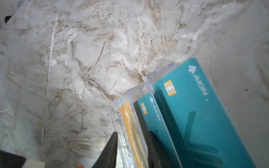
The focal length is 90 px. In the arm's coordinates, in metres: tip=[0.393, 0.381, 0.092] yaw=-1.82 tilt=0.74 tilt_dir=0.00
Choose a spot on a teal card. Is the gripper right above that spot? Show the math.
Teal card: at (204, 116)
Going straight down, the gripper lands at: (140, 125)
Offset right in the image ~ 0.052 m
Offset up in the image ~ 0.022 m
Image right, in the arm's axes = (cos(yaw), sin(yaw)) = (cos(-1.82), sin(-1.82)) = (-0.247, -0.969)
Image up, in the arm's axes = (-sin(yaw), cos(yaw)) = (0.969, -0.247)
Move = offset right * image right + offset up * image up = 0.052 * (-0.247, -0.969) + 0.022 * (0.969, -0.247) = (0.008, -0.056) m
New position = tip + move = (0.393, 0.381) + (0.008, -0.056) = (0.401, 0.325) m
Length of the move = sqrt(0.008**2 + (-0.056)**2) = 0.057 m
Lined up (within 0.02 m)? 0.057 >= 0.02, so no
